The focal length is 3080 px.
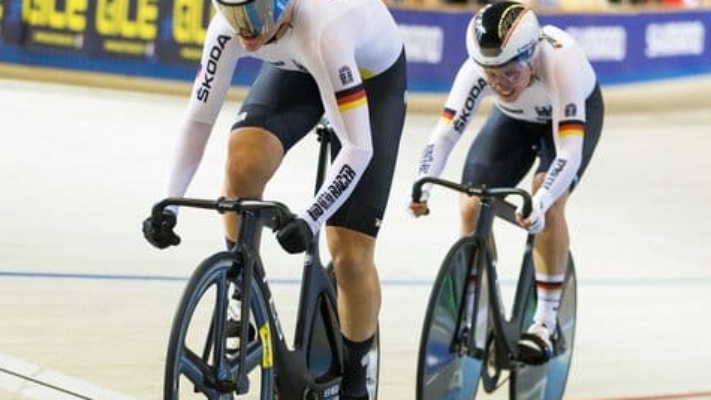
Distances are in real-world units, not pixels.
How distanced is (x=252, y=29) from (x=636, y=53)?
2381cm

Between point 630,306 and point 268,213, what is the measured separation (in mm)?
7528

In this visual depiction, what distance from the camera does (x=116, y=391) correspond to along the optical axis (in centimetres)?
866

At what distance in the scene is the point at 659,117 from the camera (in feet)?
89.8

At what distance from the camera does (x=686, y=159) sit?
75.8 feet

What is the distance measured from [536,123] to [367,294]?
2074mm

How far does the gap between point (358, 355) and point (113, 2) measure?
14.6 m

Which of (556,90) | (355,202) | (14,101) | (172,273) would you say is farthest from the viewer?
(14,101)

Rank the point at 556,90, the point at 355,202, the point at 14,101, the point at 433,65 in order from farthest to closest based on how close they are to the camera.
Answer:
the point at 433,65, the point at 14,101, the point at 556,90, the point at 355,202

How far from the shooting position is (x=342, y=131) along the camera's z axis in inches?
274

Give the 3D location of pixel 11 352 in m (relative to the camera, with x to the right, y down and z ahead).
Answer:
(-1.02, 0.45, 9.12)

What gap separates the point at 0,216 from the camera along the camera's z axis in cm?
1327

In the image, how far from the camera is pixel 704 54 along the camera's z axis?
31.4 meters

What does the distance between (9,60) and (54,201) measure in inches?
263

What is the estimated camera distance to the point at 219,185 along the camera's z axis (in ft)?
55.0

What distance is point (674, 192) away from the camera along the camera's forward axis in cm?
2044

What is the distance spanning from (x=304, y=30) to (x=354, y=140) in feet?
0.89

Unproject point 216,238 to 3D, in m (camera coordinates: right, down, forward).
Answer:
(-0.63, 0.18, 13.87)

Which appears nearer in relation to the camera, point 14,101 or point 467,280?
point 467,280

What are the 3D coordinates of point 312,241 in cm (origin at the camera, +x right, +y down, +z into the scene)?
(-10, 9, 686)

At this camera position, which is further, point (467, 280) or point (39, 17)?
point (39, 17)

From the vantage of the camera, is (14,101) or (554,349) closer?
(554,349)

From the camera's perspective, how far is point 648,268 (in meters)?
15.8
